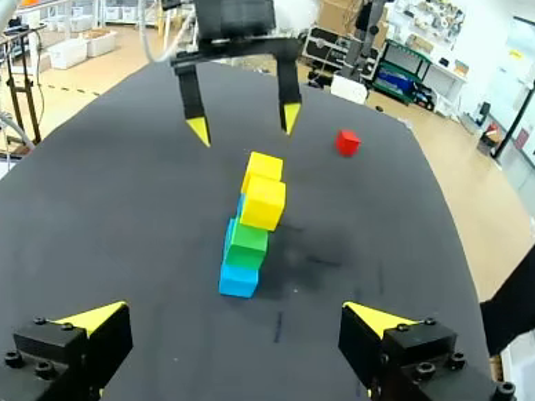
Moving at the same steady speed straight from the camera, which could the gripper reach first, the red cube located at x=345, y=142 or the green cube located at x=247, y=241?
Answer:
the green cube
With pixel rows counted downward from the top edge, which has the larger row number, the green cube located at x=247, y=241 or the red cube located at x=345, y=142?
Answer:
the green cube
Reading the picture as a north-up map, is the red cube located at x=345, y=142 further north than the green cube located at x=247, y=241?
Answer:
yes
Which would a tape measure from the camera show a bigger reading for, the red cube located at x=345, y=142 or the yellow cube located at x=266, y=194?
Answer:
the red cube
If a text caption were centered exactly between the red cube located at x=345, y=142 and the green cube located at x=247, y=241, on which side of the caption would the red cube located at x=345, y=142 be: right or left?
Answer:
right
